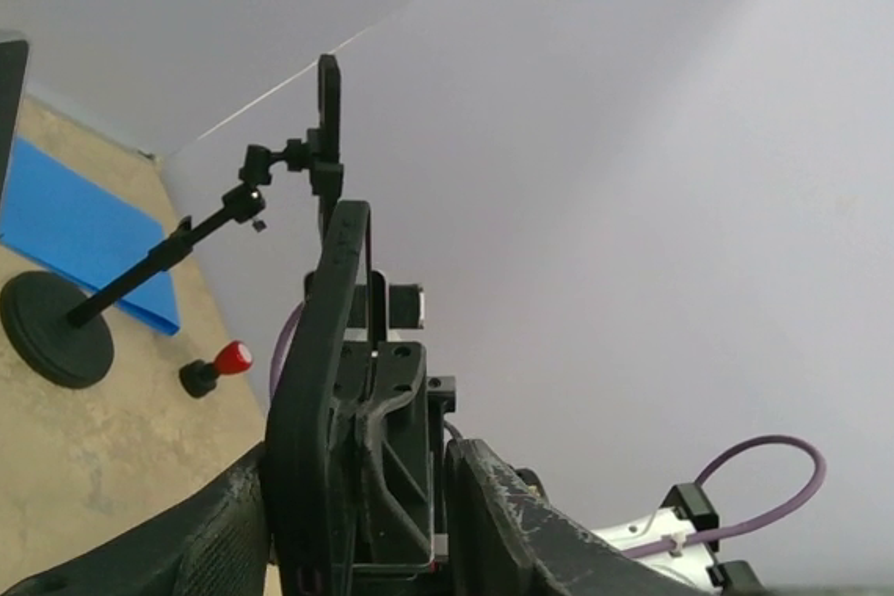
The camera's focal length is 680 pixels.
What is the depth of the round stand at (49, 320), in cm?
56.1
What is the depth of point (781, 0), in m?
0.800
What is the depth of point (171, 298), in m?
0.774
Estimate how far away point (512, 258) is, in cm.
87.1
